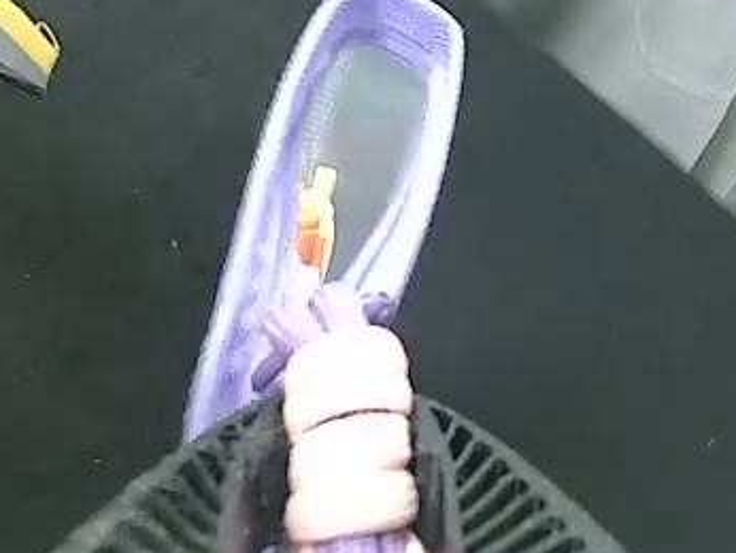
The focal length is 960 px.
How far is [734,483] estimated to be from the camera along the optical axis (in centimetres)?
40.2

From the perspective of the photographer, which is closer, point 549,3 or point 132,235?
point 132,235

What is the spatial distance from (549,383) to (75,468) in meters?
0.190

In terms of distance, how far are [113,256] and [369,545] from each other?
29.1 centimetres

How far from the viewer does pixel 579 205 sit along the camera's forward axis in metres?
0.446

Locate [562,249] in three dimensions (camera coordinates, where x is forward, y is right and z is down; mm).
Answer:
(434, 89, -12)

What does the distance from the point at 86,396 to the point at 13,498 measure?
0.139 feet

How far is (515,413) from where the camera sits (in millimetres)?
395

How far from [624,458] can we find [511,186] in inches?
5.26

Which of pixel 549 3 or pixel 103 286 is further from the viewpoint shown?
pixel 549 3

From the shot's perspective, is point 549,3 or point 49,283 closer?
point 49,283

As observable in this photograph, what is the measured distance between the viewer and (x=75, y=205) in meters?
0.395

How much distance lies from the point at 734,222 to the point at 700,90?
12.5cm

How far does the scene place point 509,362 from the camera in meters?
0.405

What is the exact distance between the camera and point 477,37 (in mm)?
477

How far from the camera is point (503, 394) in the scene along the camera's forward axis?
1.305ft

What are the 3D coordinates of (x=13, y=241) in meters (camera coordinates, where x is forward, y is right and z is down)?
(0.383, -0.137, -0.014)

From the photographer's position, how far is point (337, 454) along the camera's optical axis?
0.408 ft

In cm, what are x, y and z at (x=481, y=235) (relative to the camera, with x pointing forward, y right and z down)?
(42.9, 5.1, -1.9)

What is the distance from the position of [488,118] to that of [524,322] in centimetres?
10.6

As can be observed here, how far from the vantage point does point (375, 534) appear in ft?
0.394
